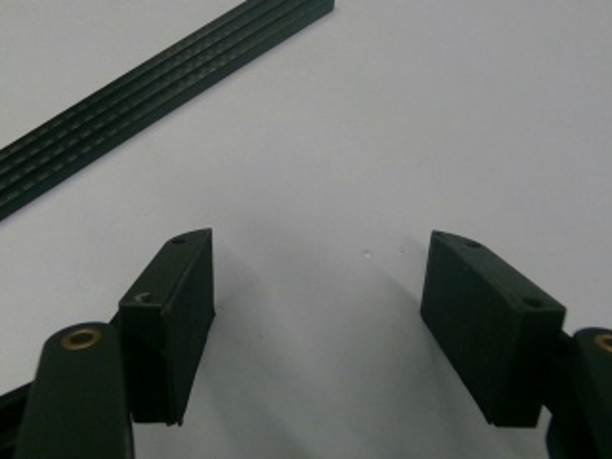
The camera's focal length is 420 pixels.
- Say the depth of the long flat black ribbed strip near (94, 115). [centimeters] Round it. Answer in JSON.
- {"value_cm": 14}
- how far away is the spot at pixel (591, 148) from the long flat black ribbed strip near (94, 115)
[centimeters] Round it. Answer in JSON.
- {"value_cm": 17}
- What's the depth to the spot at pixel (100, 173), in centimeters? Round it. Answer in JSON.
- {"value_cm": 13}
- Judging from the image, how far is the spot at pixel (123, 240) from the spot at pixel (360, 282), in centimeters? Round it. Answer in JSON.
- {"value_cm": 7}
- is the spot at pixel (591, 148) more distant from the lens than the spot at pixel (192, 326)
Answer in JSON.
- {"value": true}
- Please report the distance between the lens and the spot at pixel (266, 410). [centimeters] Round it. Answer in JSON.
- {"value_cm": 10}
